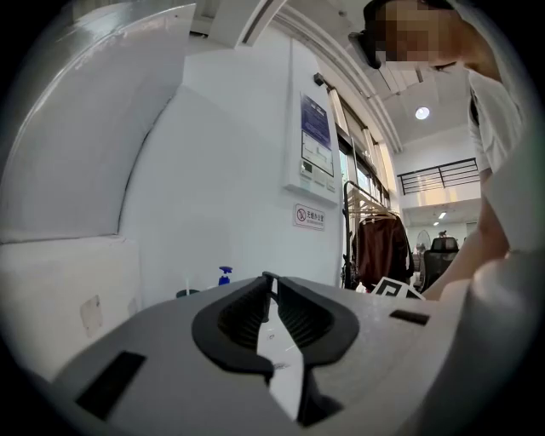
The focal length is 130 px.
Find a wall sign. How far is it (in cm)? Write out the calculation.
Location: (307, 217)
Edge pixels: (307, 228), (311, 207)
Apparent size = √((311 - 307)² + (228 - 207)²) = 21 px
True size ≈ 11.6 cm
Distance = focal length · true size / apparent size = 130 · 11.6 / 21 = 71.8 cm
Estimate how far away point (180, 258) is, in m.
0.359
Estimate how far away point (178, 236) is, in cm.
36.3
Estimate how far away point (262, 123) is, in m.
0.585
